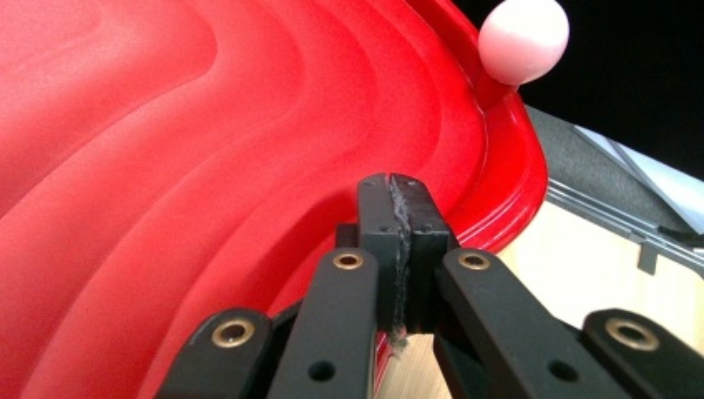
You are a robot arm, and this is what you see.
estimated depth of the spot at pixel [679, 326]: 44.0 centimeters
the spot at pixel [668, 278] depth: 47.5 centimeters
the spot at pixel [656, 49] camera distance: 85.6 centimeters
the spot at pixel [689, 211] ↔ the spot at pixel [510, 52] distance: 148.4 centimeters
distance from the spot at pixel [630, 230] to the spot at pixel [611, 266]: 88.1 centimeters
